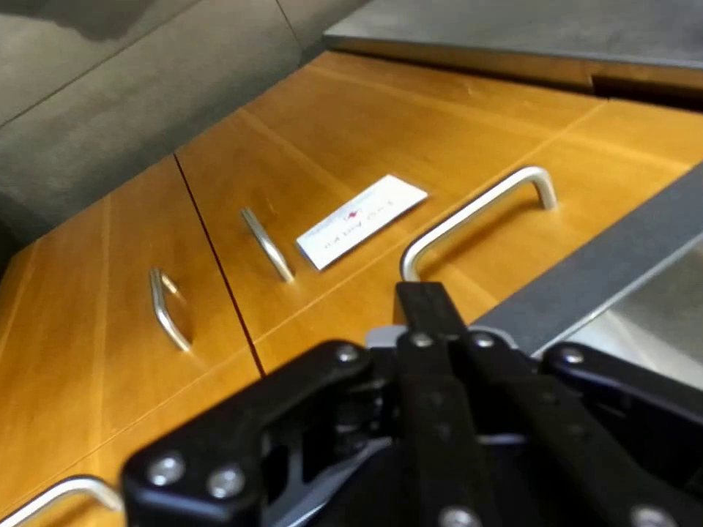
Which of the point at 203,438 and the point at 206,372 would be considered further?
the point at 206,372

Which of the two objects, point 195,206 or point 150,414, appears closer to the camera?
point 150,414

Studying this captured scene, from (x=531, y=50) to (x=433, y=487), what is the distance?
432mm

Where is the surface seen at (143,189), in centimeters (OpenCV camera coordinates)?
(-27.7, -9.9, 70.4)

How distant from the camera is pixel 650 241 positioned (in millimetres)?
232

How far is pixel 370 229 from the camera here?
0.38 m

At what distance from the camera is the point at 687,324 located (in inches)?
9.42

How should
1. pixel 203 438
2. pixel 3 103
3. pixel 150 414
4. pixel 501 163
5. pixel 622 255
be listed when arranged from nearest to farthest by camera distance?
pixel 203 438 → pixel 622 255 → pixel 150 414 → pixel 501 163 → pixel 3 103

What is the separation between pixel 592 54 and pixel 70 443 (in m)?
0.43

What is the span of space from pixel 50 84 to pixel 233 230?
49.0cm

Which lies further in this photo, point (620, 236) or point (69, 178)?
point (69, 178)

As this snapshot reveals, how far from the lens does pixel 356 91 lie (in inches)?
24.66

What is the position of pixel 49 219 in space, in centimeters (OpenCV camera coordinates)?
(-47.6, -7.0, 82.5)

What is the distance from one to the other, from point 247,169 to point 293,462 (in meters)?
0.52

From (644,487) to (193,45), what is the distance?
873mm

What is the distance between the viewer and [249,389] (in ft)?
0.35

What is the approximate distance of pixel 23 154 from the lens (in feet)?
2.56

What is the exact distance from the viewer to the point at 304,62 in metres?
0.90

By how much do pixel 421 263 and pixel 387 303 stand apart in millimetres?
34

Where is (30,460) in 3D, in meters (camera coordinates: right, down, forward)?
(-0.205, 0.126, 0.333)

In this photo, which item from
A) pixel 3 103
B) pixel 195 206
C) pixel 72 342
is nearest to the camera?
pixel 72 342

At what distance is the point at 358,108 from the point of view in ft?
1.92

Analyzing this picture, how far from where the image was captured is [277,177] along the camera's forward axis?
21.05 inches
